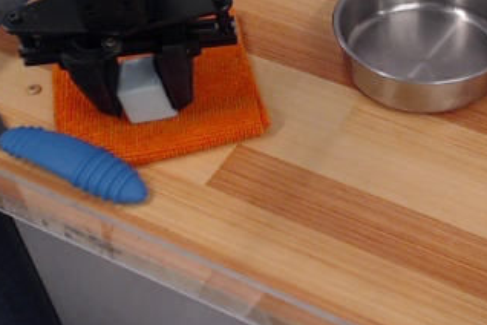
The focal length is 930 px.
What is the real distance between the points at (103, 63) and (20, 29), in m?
0.048
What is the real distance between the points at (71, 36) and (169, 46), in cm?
4.6
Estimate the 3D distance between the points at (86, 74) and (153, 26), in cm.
4.4
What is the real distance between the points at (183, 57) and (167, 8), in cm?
2.4
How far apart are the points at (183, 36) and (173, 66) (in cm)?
1.6
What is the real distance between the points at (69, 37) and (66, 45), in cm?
0.4
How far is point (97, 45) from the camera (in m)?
0.436
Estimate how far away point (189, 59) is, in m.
0.435
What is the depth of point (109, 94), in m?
0.458
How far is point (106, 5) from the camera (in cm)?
40.4
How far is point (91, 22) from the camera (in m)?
0.412
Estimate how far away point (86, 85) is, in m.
0.443
